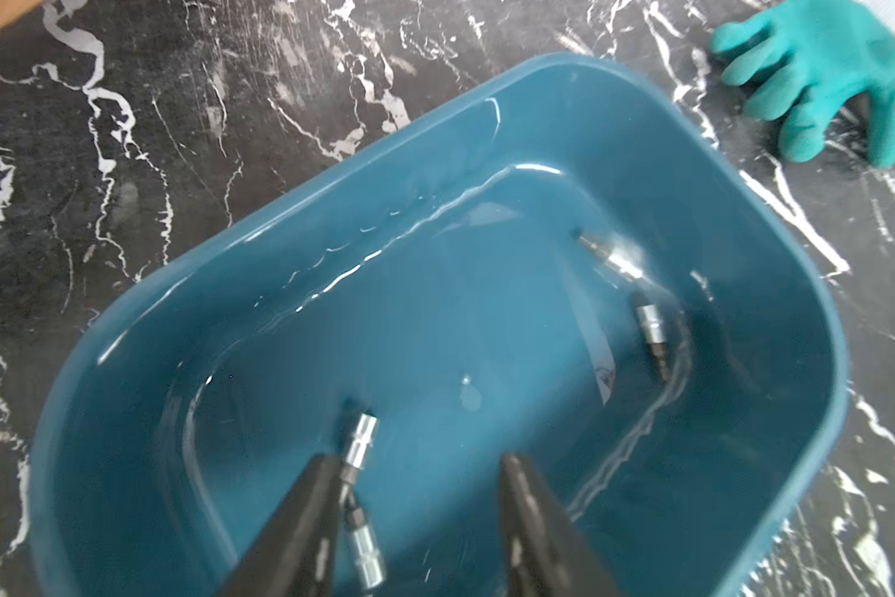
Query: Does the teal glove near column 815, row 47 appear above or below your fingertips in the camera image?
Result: above
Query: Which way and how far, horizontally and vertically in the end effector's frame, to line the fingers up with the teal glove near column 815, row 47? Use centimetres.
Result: right 27.1 centimetres, up 7.2 centimetres
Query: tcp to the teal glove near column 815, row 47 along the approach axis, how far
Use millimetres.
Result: around 248 millimetres
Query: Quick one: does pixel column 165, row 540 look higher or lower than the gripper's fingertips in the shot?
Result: lower
